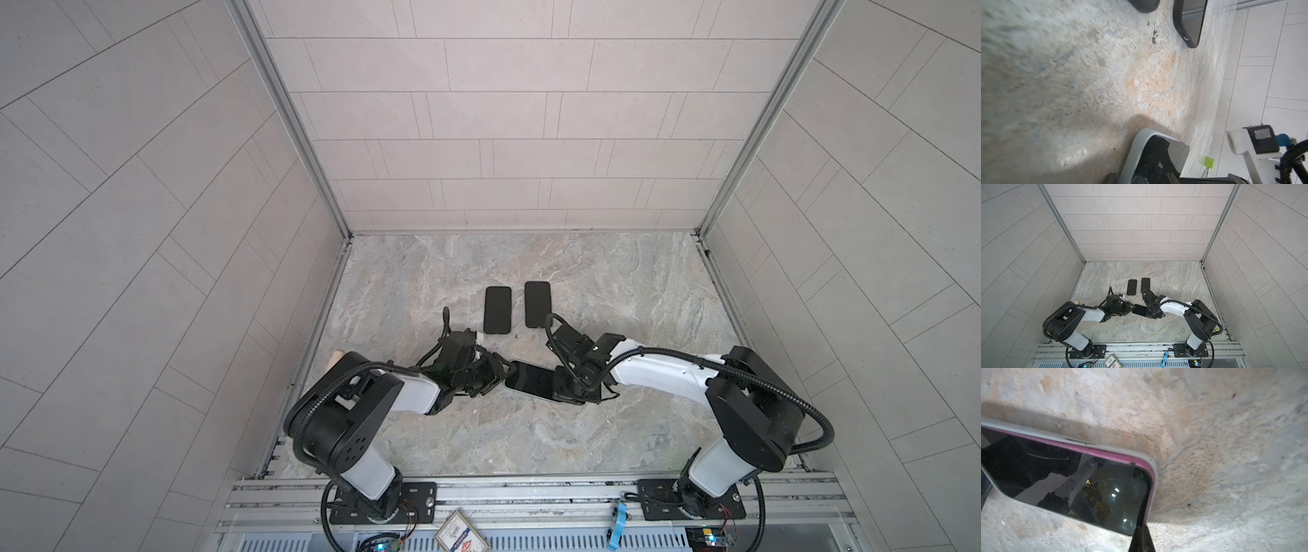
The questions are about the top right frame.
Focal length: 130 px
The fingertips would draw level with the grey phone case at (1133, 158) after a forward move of 11mm.
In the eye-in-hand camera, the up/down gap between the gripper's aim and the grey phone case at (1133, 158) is 9mm up.
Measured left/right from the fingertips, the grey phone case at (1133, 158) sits 6mm to the left.
